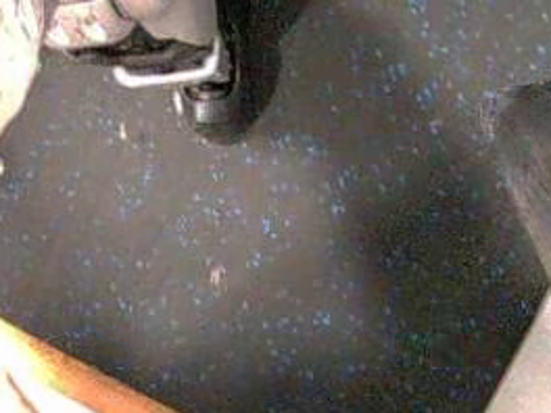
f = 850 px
Checking: how far is the surface at (464, 249) from my camera right now? Round it. Use a full sentence. -> The depth of the surface at (464, 249) is 66 cm.
what is distance of the surface at (483, 405) to the camera
Round it. Use a full sentence. -> From the viewpoint of this photo, the surface at (483, 405) is 68 cm away.
What's the distance from my viewpoint to the surface at (213, 395)? Round it. Use a full sentence. -> Relative to the camera, the surface at (213, 395) sits at a depth of 70 cm.
Estimate depth: the surface at (341, 372). Round it. Use a full sentence. -> The surface at (341, 372) lies at roughly 69 cm from the camera.
From this vantage point, how far off is the surface at (401, 140)? Round it. Use a full sentence. -> Judging by eye, the surface at (401, 140) is 65 cm from the camera.
